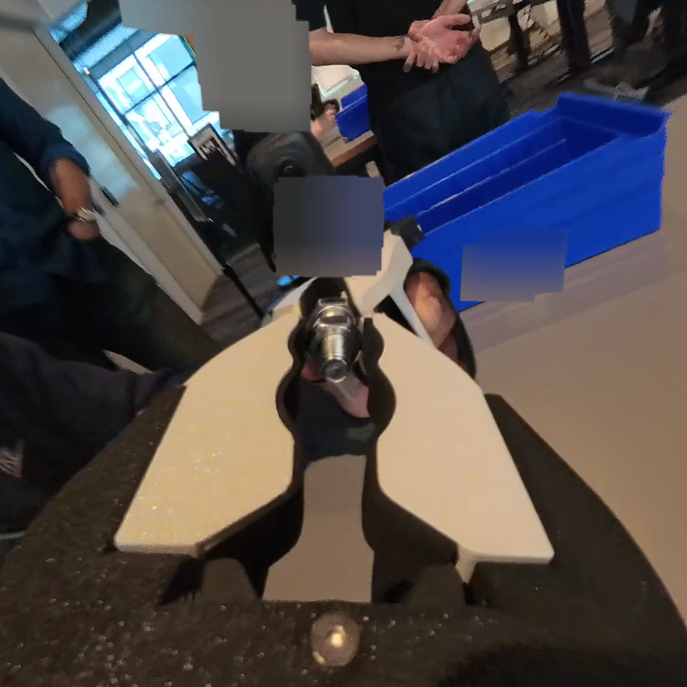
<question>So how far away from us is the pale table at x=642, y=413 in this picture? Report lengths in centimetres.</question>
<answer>27 cm.</answer>
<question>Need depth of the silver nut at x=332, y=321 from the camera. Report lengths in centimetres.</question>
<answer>14 cm.</answer>
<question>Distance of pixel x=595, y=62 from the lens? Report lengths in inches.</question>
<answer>134 in.</answer>
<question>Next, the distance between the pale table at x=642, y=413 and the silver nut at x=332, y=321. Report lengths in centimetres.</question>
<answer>24 cm.</answer>
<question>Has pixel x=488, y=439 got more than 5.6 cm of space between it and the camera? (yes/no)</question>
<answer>Yes.</answer>
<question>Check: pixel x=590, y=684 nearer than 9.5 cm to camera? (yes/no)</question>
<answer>Yes.</answer>
